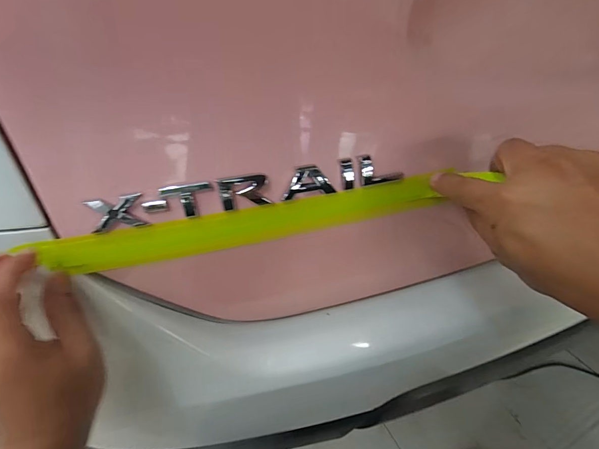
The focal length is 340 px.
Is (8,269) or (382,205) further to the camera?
(382,205)

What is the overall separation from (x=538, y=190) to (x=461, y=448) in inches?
34.62

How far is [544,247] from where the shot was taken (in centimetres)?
18.5

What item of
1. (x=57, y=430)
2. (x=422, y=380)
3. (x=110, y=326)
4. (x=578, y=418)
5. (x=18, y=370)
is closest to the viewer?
(x=18, y=370)

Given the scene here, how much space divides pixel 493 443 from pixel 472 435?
4.5 centimetres

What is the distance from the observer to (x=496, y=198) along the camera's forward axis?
202 mm

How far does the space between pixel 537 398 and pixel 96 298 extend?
3.304 feet

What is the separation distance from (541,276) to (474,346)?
21.2cm

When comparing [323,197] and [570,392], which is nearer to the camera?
[323,197]

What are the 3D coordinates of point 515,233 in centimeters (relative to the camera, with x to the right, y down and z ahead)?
(12.1, 0.5, 19.4)

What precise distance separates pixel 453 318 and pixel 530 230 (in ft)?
0.694

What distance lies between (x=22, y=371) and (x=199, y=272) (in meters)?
0.228

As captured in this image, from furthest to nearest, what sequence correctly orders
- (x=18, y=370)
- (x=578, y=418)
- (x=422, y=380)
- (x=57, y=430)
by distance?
(x=578, y=418) > (x=422, y=380) > (x=57, y=430) > (x=18, y=370)

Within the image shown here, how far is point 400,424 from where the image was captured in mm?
851

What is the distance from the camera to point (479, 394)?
870 mm

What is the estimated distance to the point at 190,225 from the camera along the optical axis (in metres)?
0.246

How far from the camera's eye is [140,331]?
0.949 feet

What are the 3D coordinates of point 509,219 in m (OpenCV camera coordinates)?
(0.119, -0.003, 0.196)

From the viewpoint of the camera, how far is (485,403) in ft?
2.818

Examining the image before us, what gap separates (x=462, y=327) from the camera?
368 millimetres

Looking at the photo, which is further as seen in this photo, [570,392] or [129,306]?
[570,392]

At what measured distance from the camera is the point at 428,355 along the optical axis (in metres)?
0.383

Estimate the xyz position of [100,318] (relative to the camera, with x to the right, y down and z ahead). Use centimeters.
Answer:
(-15.9, 7.5, 26.6)
